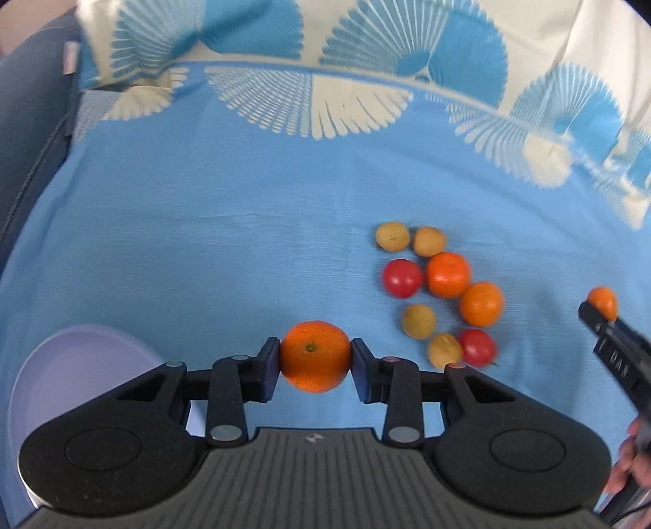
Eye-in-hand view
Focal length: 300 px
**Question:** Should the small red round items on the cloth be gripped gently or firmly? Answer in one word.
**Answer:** Gently

**Question:** the depth at the surface at (395, 320)? (Unit: mm)
**Answer:** Close to 221 mm.

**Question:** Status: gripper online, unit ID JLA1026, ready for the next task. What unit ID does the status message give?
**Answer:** JLA1026

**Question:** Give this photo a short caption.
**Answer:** Gripper holding an orange fruit

**Question:** Distance of the surface at (400, 390) from the lens? (Unit: mm)
**Answer:** Estimated at 79 mm.

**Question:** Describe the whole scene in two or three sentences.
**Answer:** A black gripper holds an orange fruit above a blue cloth with a white and blue fan-like pattern along its far edge. Small round red, orange and tan items are grouped on the cloth, and a pale purple dish sits to the left. On the right, another black tool is next to a small orange item, with part of a hand showing.

**Question:** What's the distance to the round orange at pixel (315, 350) from the camera position? (Unit: mm)
**Answer:** Depth: 124 mm.

